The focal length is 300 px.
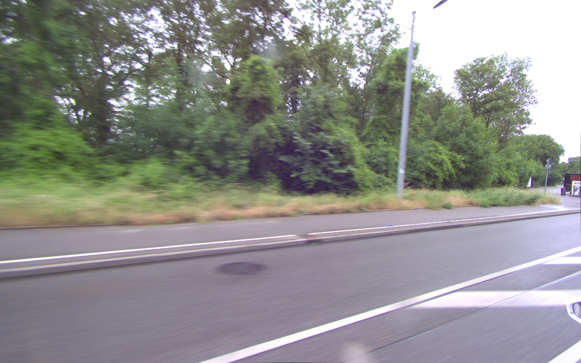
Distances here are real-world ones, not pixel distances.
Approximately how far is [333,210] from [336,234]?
11.9 ft

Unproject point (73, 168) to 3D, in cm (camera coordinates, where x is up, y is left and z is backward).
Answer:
(61, 891, -1211)

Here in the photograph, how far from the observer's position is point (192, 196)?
36.6 ft

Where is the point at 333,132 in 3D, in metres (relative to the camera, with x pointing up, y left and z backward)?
(2.39, -1.97, -14.48)

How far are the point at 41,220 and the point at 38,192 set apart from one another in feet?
6.53

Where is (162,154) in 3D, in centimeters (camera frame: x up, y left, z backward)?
(132, 610, -1392)

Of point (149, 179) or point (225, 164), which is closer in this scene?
point (149, 179)

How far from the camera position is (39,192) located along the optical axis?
7642 mm

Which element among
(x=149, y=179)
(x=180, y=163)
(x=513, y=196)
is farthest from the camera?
(x=513, y=196)

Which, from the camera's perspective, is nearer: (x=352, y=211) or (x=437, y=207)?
(x=352, y=211)

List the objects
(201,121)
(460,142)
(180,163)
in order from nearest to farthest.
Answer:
(180,163)
(201,121)
(460,142)

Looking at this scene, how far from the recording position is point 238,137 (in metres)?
13.5

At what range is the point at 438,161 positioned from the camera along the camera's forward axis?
21699 mm

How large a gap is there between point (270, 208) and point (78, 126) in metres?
13.6

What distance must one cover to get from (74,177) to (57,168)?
588 millimetres

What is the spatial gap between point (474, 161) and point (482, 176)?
1.85 m

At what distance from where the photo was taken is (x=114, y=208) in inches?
313

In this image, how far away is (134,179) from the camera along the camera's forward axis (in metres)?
10.3

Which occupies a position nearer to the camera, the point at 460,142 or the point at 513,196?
the point at 513,196

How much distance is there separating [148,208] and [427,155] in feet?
63.5

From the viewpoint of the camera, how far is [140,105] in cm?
1371

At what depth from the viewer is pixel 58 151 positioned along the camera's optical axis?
1178cm

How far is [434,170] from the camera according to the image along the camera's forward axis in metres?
21.1
